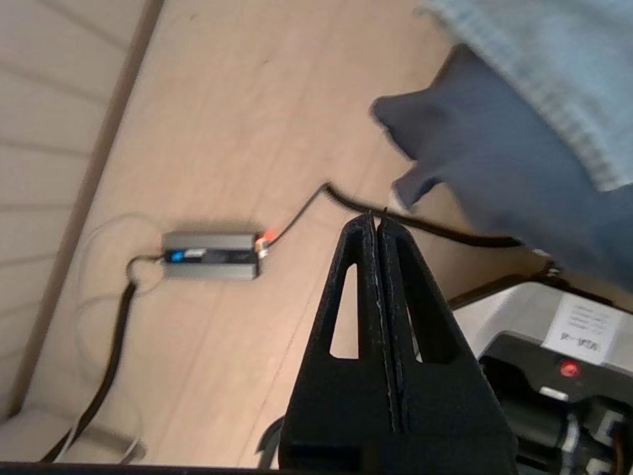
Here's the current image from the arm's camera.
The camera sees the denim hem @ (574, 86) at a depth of 35 centimeters.
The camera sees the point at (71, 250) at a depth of 121 centimeters.
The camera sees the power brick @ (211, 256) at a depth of 107 centimeters.
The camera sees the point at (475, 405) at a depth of 7 centimeters.
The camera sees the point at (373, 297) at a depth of 10 centimeters.
